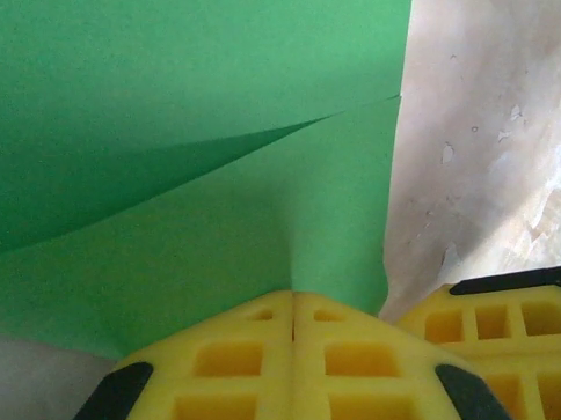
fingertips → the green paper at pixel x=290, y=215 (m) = 0.022
